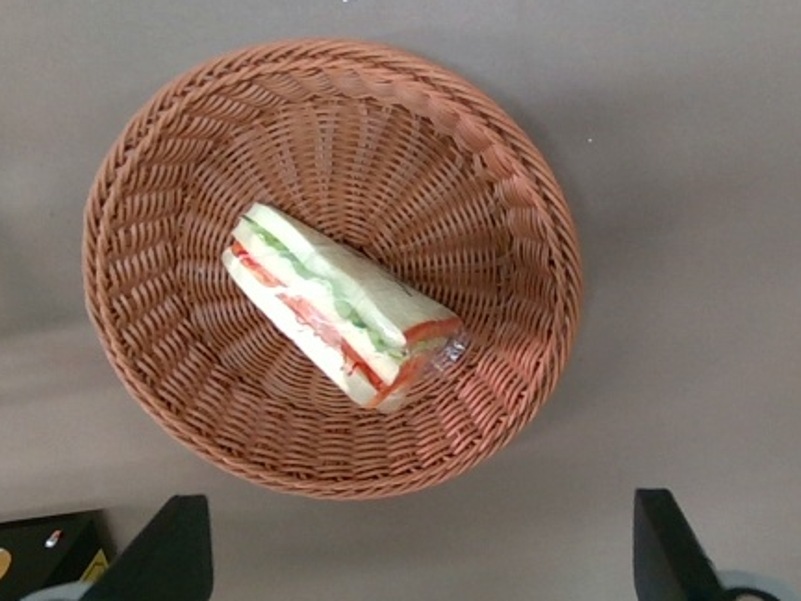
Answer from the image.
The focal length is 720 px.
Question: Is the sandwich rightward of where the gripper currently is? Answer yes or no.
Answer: no

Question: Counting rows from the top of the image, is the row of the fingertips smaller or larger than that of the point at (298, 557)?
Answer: The row number is smaller for the fingertips.

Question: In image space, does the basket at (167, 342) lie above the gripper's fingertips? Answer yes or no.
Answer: Yes.

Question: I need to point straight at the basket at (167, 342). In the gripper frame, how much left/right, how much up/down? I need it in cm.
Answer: It's 18.3 cm to the left and 6.4 cm down in the gripper's frame.

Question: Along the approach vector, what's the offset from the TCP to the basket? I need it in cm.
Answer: Around 29.7 cm to go.

